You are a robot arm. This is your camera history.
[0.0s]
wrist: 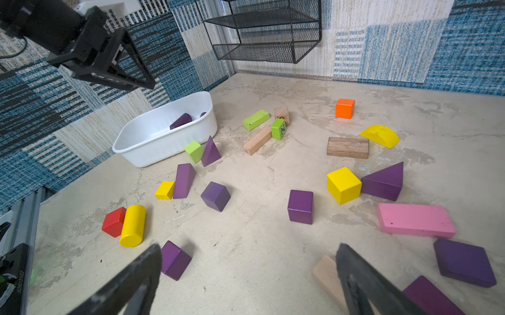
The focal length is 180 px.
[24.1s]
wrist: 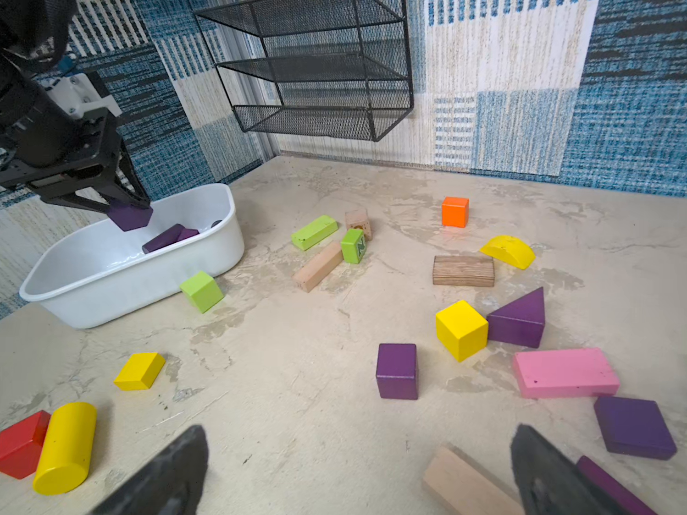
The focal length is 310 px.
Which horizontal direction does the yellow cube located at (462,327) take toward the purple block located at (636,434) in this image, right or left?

Right

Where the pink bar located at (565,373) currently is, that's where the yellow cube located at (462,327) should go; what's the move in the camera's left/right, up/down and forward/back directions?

6.6 cm to the right, 2.6 cm down, 2.6 cm back

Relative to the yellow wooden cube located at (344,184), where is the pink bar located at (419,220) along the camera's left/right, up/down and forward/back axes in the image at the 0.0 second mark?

6.2 cm to the right, 3.1 cm down, 3.6 cm back

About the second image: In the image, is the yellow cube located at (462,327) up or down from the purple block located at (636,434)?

Up

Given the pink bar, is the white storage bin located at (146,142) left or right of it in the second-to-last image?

Left

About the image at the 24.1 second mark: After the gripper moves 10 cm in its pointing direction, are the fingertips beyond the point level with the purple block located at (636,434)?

Yes

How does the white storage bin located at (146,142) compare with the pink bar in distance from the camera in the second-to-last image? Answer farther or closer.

Farther

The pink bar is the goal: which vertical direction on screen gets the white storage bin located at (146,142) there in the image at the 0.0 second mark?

Down

